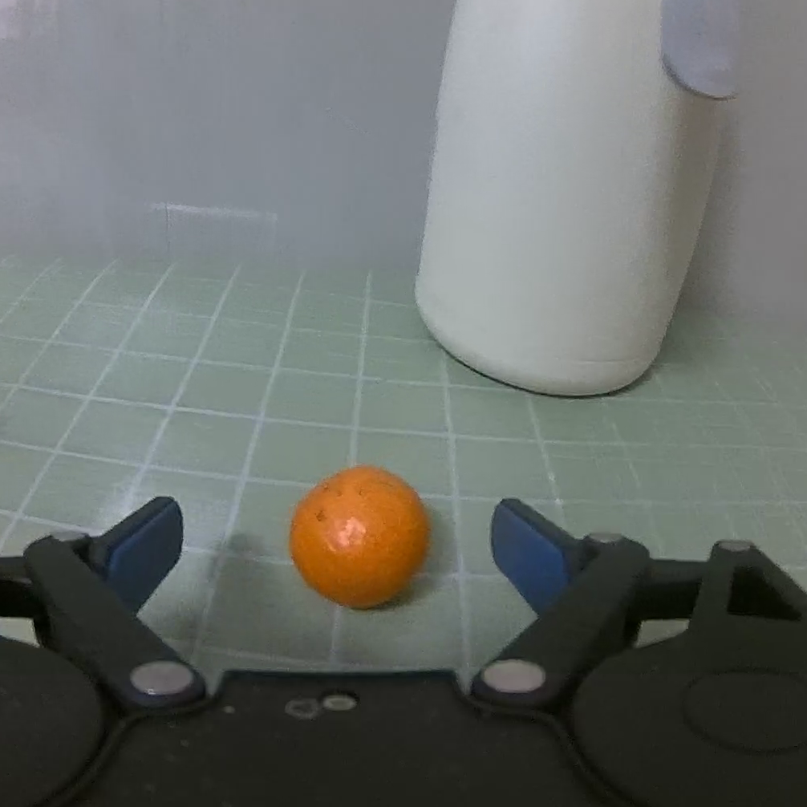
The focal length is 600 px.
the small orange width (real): 3.7 cm.
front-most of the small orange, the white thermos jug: The small orange.
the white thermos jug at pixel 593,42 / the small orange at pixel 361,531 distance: 17.4 cm.
